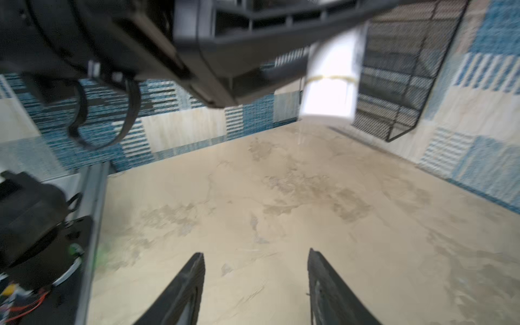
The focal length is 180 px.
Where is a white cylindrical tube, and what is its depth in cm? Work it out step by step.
Position in the image: (329, 99)
Endpoints: (307, 67), (359, 75)
Apparent size = sqrt((359 - 307)**2 + (75 - 67)**2) = 53 px
Physical size ~ 2.3 cm
Distance from the camera = focal length * physical size / apparent size = 180 * 2.3 / 53 = 7.8 cm
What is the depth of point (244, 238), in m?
0.321
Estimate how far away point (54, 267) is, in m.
0.249
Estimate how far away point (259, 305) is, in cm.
24.2
